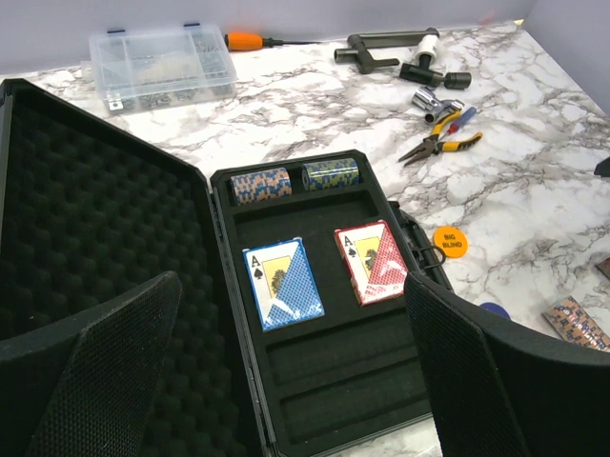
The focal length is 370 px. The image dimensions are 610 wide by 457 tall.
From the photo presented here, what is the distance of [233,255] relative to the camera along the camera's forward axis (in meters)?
0.411

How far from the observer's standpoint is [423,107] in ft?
2.100

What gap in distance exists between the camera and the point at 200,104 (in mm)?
589

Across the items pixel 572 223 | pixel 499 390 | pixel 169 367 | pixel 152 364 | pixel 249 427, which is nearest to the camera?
pixel 499 390

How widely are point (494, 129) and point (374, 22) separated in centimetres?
31.6

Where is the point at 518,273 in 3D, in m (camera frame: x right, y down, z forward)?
(0.290, 0.056, 0.510)

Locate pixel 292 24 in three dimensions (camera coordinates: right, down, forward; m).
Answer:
(-0.029, -0.382, 0.678)

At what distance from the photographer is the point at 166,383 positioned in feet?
0.983

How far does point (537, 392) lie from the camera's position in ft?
0.214

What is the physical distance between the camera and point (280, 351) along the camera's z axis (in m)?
0.387

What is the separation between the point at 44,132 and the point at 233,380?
0.900 feet

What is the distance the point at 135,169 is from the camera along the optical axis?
1.273 feet

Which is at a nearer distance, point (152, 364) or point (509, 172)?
point (152, 364)

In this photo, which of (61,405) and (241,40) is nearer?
(61,405)

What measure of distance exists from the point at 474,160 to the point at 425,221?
0.162 m

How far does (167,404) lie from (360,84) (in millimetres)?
583

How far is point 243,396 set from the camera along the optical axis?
13.42 inches

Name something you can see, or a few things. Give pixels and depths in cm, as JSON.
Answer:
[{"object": "blue deck", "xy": [283, 283], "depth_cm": 39.3}, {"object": "red deck", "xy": [379, 263], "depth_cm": 41.9}]
